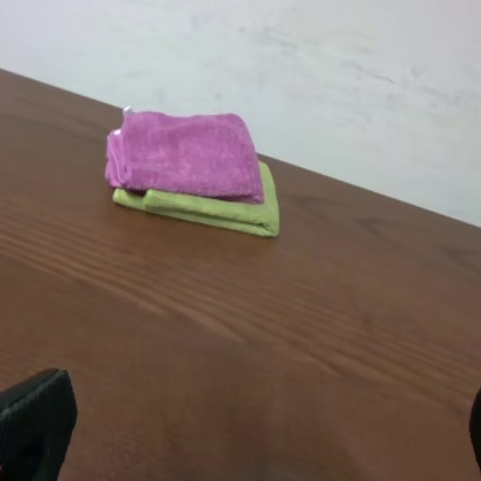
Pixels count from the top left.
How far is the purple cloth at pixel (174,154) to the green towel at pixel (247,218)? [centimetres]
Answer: Roughly 9.9 cm in a straight line.
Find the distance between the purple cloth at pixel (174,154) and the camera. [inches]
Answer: That's 17.3 in.
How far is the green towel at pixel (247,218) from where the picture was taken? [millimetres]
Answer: The green towel at pixel (247,218) sits about 441 mm away.
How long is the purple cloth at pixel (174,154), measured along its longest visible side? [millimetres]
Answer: It's about 154 mm long.
